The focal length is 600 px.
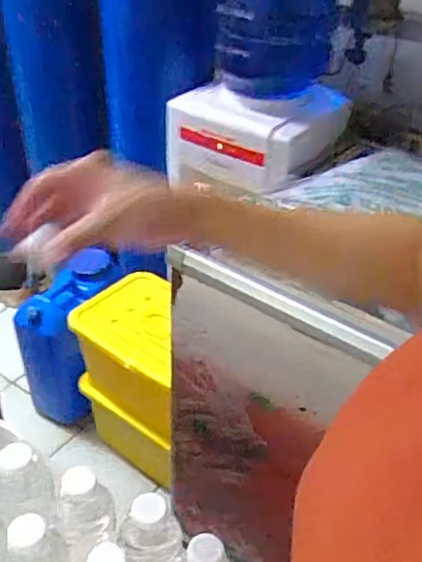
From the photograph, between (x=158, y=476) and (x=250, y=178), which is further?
(x=158, y=476)

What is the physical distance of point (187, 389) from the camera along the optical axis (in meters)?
1.135

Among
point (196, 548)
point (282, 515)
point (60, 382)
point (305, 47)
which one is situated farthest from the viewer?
point (60, 382)

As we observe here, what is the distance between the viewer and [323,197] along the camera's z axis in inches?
42.48

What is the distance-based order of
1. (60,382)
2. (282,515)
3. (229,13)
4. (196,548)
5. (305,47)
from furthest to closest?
(60,382) → (305,47) → (229,13) → (282,515) → (196,548)

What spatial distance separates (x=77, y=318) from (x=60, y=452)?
455 mm

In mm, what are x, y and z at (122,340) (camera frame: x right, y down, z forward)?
(-206, 139, 1385)

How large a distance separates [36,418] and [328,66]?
1255 mm

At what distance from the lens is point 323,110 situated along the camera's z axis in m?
1.312

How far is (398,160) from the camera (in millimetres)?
1235

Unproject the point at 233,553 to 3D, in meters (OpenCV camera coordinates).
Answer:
(0.047, 0.569, 1.218)

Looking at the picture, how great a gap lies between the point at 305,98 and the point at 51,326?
833 mm

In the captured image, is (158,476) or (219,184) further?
(158,476)

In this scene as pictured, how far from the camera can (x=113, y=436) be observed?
5.412ft

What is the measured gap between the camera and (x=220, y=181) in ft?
4.257

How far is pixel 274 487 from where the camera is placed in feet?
3.451

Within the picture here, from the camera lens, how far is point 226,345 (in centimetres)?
101.0

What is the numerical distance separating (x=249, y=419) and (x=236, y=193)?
499 millimetres

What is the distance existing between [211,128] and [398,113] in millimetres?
469

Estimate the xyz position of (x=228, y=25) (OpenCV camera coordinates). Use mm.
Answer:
(35, -501, 1193)

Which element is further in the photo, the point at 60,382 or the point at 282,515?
the point at 60,382

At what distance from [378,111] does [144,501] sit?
1.173 m

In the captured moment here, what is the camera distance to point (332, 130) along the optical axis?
129.7 cm
